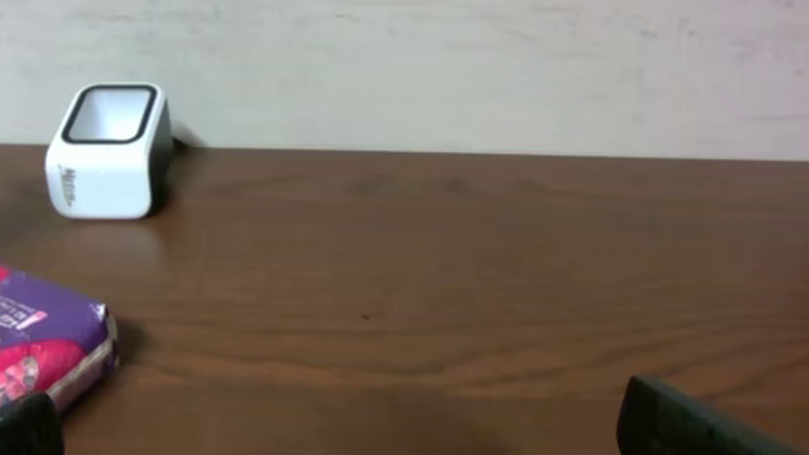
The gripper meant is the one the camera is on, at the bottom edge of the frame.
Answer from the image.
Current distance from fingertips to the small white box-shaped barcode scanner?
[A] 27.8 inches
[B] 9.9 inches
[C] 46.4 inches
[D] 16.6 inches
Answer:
[D] 16.6 inches
